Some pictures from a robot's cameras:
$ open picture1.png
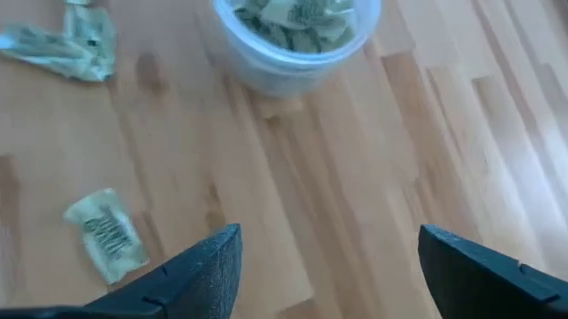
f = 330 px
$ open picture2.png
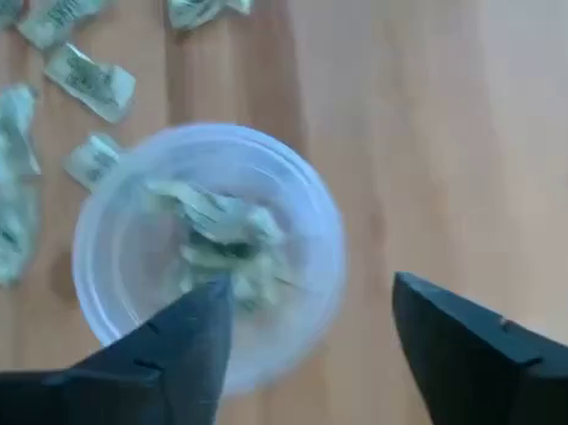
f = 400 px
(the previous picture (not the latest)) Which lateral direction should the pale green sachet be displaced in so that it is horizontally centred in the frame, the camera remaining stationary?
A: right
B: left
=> A
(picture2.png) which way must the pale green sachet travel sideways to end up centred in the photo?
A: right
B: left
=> A
